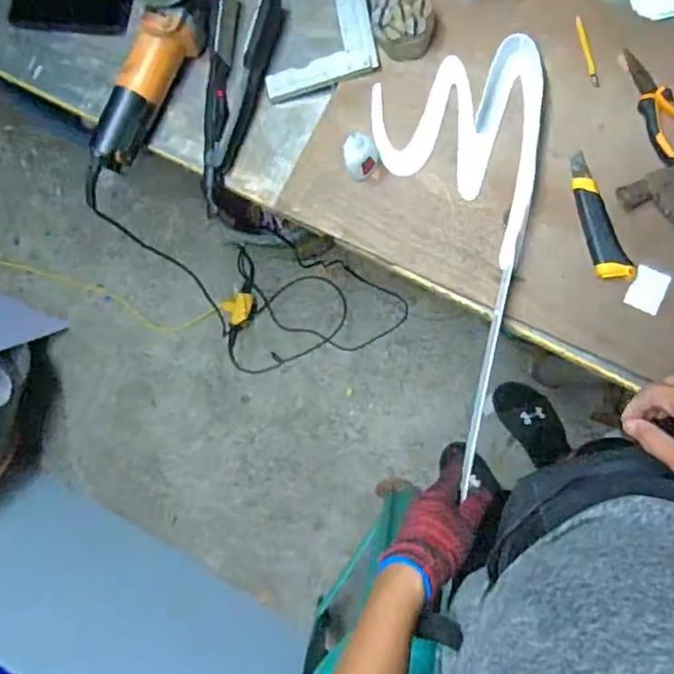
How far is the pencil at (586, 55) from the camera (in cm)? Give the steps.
Opposite edges: (576, 15), (597, 87)
Physical size across the view ≈ 9.4 cm
Size in pixels = √((597 − 576)² + (87 − 15)²) = 75 px
Focal length ≈ 580 px
Depth = focal length × physical size / size in pixels = 580 × 9.4 / 75 = 72.7 cm
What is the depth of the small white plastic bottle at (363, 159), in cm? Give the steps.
Opposite edges: (361, 132), (361, 181)
Physical size across the view ≈ 5.8 cm
Size in pixels = 181 − 132 = 49 px
Depth = focal length × physical size / size in pixels = 580 × 5.8 / 49 = 68.7 cm
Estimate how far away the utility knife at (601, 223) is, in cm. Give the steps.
Opposite edges: (572, 156), (629, 279)
Physical size across the view ≈ 16.1 cm
Size in pixels = √((629 − 572)² + (279 − 156)²) = 136 px
Depth = focal length × physical size / size in pixels = 580 × 16.1 / 136 = 68.7 cm
